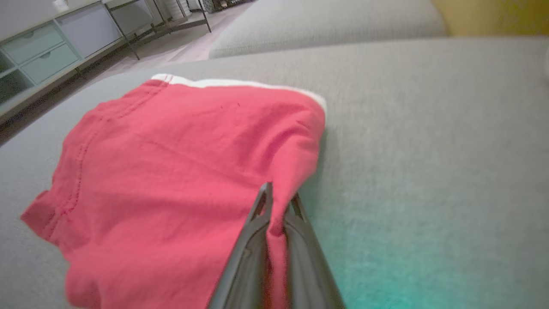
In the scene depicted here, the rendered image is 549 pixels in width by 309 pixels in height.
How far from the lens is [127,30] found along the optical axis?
2039 mm

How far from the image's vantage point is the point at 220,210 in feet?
0.340

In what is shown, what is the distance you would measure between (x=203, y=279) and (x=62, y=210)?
0.344 ft

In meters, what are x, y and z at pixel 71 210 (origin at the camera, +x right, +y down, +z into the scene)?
(-0.119, 0.023, 0.120)

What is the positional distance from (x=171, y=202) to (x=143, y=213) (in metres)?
0.016

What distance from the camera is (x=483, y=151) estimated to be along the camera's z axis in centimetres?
12.0

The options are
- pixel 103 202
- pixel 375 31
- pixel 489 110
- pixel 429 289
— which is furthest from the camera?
pixel 375 31

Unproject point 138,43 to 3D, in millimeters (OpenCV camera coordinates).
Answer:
(-1512, -1416, 2283)

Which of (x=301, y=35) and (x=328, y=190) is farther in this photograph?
(x=301, y=35)

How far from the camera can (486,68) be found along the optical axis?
175 mm

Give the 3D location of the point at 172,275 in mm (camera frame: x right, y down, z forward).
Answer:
(-43, 44, 88)

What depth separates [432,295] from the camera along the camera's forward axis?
85mm

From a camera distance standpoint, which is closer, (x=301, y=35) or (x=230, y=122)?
(x=230, y=122)

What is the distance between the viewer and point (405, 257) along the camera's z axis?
0.096 metres

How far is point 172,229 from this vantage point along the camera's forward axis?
103mm

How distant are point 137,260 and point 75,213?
0.061 metres

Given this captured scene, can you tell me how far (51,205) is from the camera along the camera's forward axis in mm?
124

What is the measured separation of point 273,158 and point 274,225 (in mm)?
44

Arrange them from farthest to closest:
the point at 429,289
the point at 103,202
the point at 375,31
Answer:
the point at 375,31
the point at 103,202
the point at 429,289

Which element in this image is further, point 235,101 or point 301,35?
point 301,35

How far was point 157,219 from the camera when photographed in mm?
105

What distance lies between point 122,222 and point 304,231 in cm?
9.6

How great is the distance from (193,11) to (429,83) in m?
3.771
